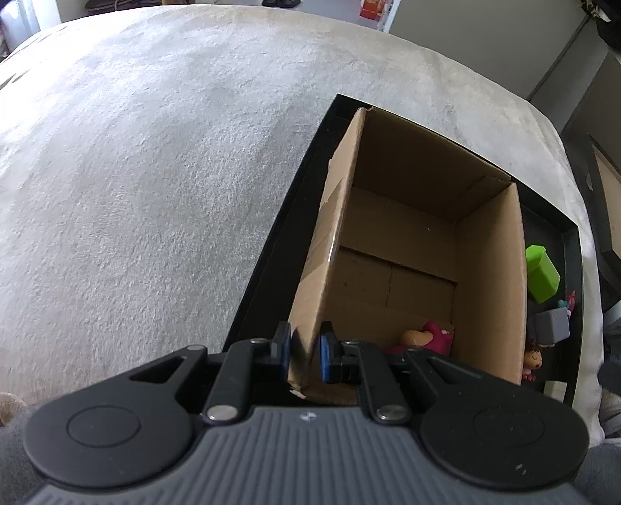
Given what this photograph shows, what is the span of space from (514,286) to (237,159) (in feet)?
0.895

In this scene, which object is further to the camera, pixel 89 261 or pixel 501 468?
pixel 89 261

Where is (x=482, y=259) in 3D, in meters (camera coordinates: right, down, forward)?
(0.150, -0.001, 0.215)

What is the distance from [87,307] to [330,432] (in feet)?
0.831

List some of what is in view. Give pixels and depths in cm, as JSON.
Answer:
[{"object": "open cardboard box", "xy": [408, 253], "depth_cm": 24.5}, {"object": "small doll", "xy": [532, 359], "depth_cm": 21.8}, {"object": "black tray", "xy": [271, 248], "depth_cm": 23.0}]

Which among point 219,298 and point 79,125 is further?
point 79,125

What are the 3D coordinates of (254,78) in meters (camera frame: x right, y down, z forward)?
(-0.075, -0.254, 0.343)

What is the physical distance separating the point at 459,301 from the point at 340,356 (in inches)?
7.06

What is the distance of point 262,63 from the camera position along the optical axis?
0.365 m

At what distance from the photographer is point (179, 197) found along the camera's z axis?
0.252m

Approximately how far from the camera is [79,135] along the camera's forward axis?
0.887ft

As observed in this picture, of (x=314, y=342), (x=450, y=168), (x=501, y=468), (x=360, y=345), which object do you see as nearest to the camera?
(x=501, y=468)

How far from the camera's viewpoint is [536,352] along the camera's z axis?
0.220 metres

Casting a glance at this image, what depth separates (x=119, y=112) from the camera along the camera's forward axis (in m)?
0.290

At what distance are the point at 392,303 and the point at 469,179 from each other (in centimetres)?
12.5

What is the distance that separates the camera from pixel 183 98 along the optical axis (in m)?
0.309

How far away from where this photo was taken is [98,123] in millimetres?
280

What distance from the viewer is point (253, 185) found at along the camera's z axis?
26.7 centimetres
